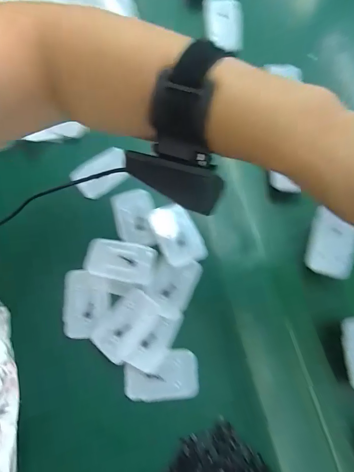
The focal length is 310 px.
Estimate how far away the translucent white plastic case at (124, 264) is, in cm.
33.8
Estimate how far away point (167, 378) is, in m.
0.30
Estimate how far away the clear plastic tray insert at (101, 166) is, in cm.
37.7
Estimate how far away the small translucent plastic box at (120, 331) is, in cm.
31.8
